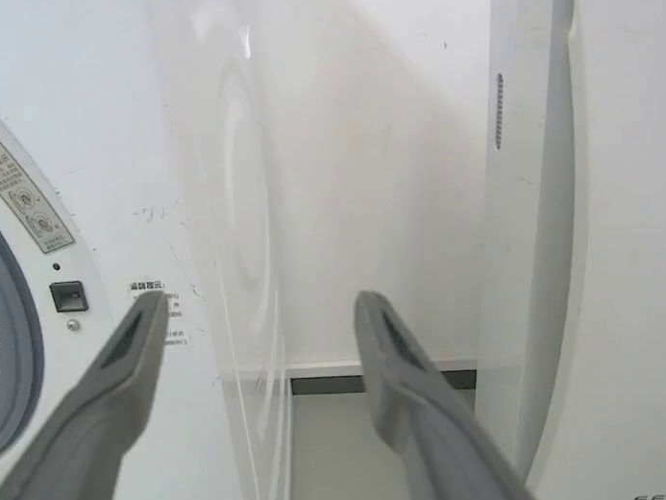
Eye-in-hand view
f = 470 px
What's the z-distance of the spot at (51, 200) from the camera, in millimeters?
277 mm
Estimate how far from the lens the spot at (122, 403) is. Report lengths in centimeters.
7.6 cm
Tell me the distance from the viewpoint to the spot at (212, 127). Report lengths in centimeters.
35.8 cm
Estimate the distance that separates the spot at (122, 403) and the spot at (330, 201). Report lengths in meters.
0.732 m
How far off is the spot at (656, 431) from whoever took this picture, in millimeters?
540 mm
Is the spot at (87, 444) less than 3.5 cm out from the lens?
no
